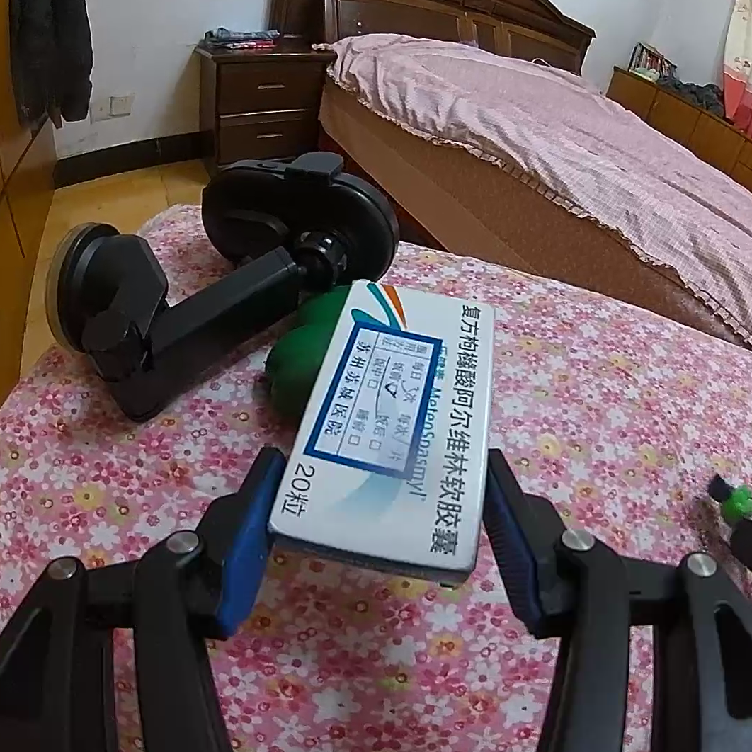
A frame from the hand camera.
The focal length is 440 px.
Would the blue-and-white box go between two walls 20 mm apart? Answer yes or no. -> no
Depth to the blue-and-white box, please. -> ~102 mm
